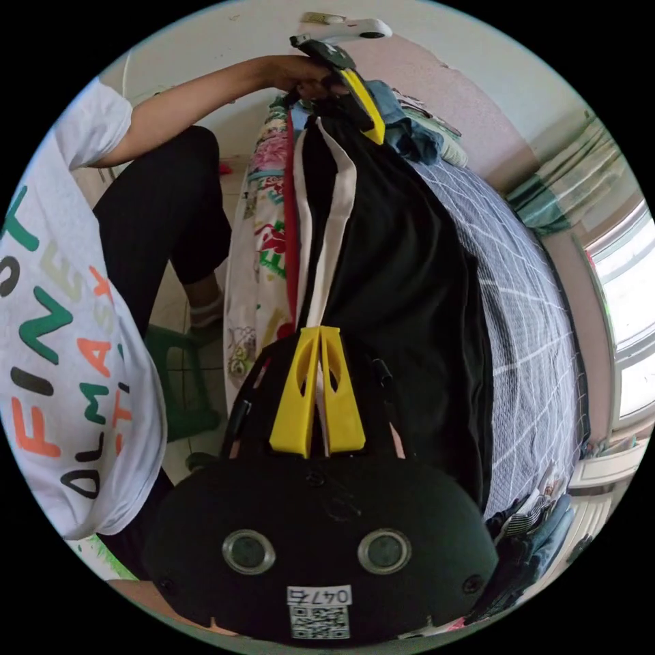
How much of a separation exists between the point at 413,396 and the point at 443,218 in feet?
1.10

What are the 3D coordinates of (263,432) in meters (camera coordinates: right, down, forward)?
(-0.024, 0.036, 0.062)

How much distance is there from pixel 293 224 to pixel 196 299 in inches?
17.10

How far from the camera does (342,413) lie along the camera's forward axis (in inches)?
2.74

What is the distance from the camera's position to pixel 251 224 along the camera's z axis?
245 millimetres

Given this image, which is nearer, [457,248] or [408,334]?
[408,334]

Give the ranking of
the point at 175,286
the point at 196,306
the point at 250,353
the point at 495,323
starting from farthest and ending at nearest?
the point at 175,286 > the point at 196,306 > the point at 495,323 > the point at 250,353

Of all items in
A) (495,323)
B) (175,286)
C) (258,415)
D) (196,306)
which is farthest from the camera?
(175,286)

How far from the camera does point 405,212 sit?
285 millimetres

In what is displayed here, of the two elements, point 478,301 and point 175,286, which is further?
point 175,286

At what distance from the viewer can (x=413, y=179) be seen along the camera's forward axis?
311mm

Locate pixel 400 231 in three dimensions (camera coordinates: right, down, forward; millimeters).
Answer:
(114, -164, 271)

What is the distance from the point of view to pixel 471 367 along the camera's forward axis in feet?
0.85

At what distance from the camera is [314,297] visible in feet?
0.60

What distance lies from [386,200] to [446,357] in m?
0.28

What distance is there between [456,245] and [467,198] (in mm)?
502

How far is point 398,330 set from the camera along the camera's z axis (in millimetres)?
230

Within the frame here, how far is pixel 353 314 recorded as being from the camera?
0.21 metres

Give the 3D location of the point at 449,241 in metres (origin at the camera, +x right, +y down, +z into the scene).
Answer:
(0.221, -0.170, 0.289)

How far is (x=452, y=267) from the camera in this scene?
28.2 cm

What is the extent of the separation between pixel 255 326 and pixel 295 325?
5.0 cm

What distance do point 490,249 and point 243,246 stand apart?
64.5 cm
